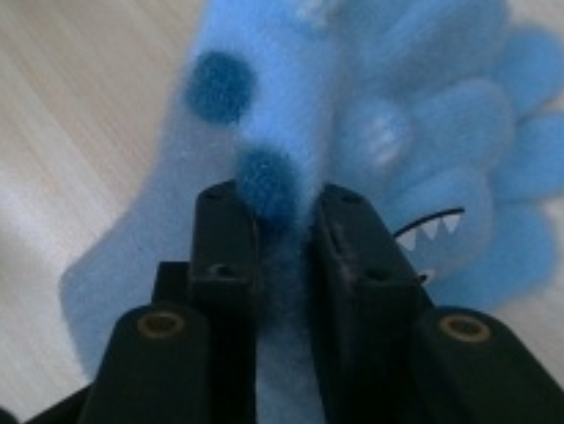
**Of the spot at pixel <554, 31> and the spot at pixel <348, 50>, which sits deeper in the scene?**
The spot at pixel <554, 31>.

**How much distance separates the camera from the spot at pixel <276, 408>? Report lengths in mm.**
91 mm.

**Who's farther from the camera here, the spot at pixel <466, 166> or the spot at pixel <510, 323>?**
The spot at pixel <510, 323>.

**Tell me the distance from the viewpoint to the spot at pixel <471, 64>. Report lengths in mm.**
116 mm.

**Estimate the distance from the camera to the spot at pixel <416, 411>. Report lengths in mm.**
70 mm.

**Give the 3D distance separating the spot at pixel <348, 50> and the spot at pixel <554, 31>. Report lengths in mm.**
96 mm.

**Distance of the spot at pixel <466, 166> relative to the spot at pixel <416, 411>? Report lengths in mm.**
59 mm.

